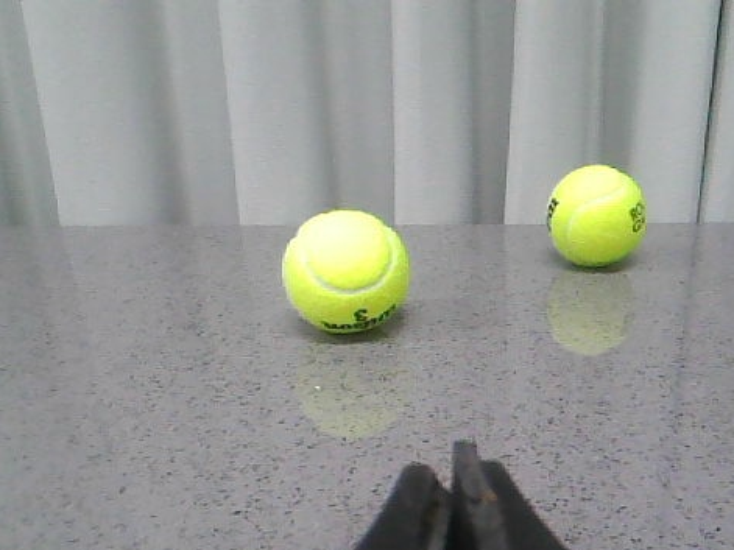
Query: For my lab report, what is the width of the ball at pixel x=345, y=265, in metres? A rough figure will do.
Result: 0.07 metres.
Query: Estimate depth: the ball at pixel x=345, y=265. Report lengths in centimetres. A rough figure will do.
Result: 40 centimetres.
